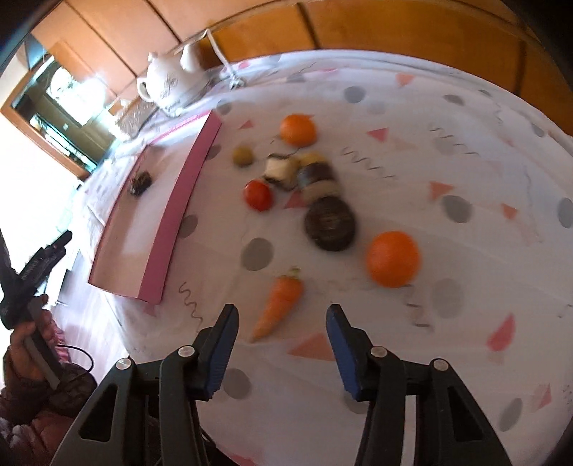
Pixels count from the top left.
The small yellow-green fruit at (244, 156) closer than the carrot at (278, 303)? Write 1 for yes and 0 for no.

0

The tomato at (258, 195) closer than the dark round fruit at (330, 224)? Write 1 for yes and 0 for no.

0

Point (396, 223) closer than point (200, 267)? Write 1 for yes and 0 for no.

1

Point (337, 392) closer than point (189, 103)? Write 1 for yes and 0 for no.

1

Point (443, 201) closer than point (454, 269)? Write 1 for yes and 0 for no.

0

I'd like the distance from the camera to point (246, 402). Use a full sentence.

The camera is separated from point (246, 402) by 14.5 cm.

